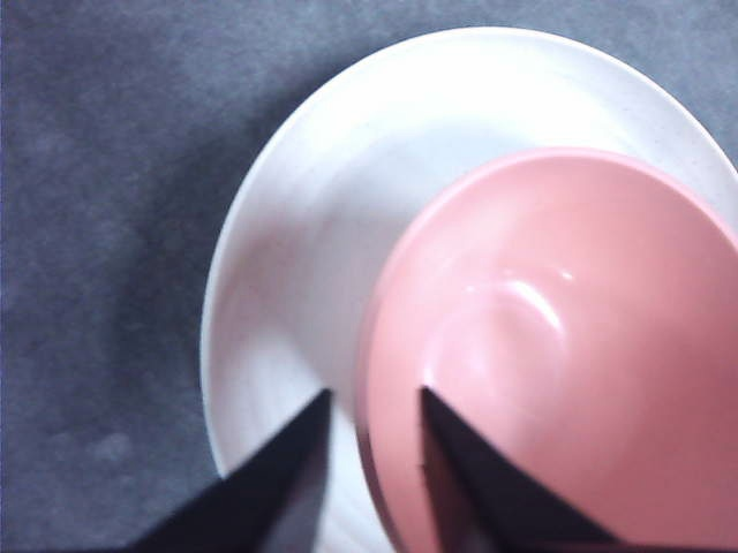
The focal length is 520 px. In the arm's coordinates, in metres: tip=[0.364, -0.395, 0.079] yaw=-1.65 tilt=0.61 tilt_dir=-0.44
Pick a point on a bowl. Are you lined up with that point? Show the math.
Bowl: at (557, 294)
Spot straight below the gripper: (378, 402)
Gap right in the image ≈ 0.072 m
Gap up in the image ≈ 0.035 m
Image right, in the arm's axes = (cos(yaw), sin(yaw)) = (cos(-1.65), sin(-1.65)) = (-0.079, -0.997)
Image up, in the arm's axes = (-sin(yaw), cos(yaw)) = (0.997, -0.079)
Move = gap right * image right + gap up * image up = 0.072 * (-0.079, -0.997) + 0.035 * (0.997, -0.079) = (0.029, -0.075) m
Target = tip + move = (0.364, -0.395) + (0.029, -0.075) = (0.393, -0.470) m
Length of the move = sqrt(0.029^2 + (-0.075)^2) = 0.080 m
Lined up (within 0.02 m)? 0.080 >= 0.02, so no
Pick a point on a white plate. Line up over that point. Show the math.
White plate: at (444, 103)
Spot straight below the gripper: (378, 402)
Gap right in the image ≈ 0.030 m
Gap up in the image ≈ 0.098 m
Image right, in the arm's axes = (cos(yaw), sin(yaw)) = (cos(-1.65), sin(-1.65)) = (-0.079, -0.997)
Image up, in the arm's axes = (-sin(yaw), cos(yaw)) = (0.997, -0.079)
Move = gap right * image right + gap up * image up = 0.030 * (-0.079, -0.997) + 0.098 * (0.997, -0.079) = (0.095, -0.038) m
Target = tip + move = (0.364, -0.395) + (0.095, -0.038) = (0.459, -0.433) m
Length of the move = sqrt(0.095^2 + (-0.038)^2) = 0.102 m
Lined up before the move (within 0.02 m)? 0.102 >= 0.02, so no
